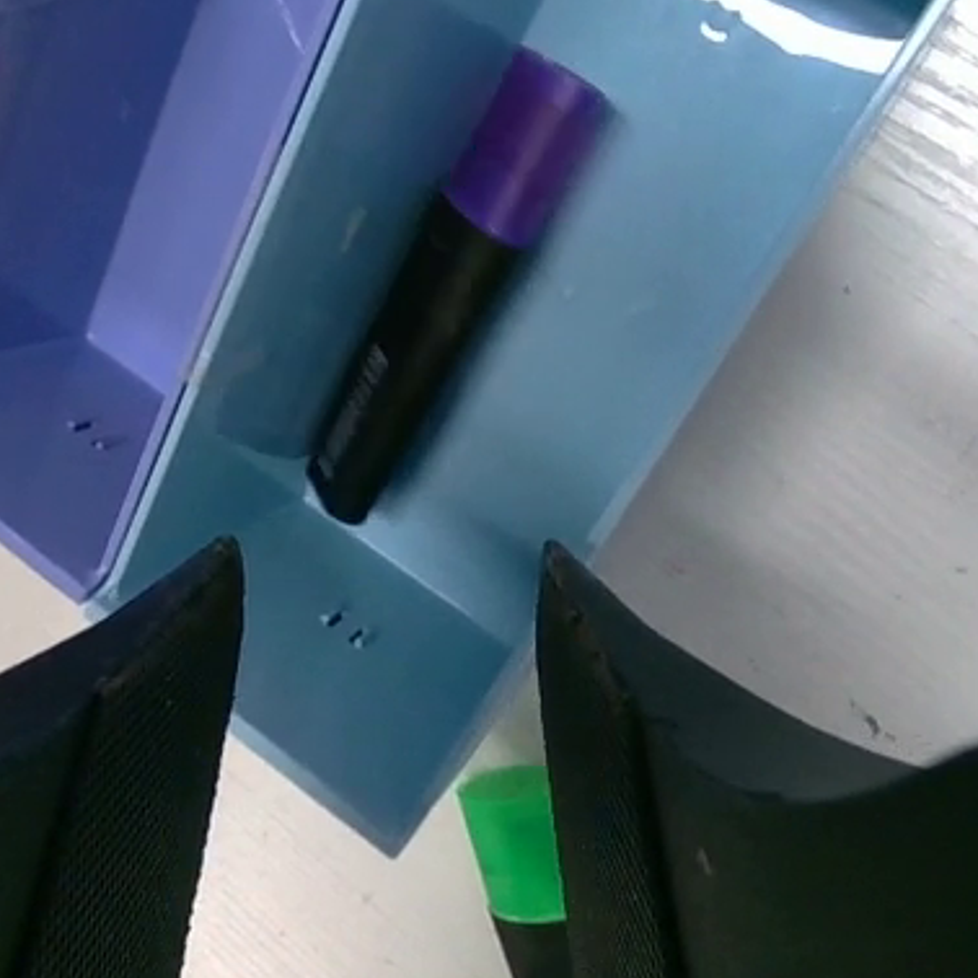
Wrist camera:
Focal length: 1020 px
Tool tip moves 26 centimetres along its heading. Still short of the dark blue bin at (94, 128) afterwards?
A) Yes
B) No
B
Does the light blue bin at (741, 148) appear on the right-hand side relative to the gripper?
A) Yes
B) No
A
Does reaching the dark blue bin at (94, 128) mean moving the hand left or right?
A) right
B) left
B
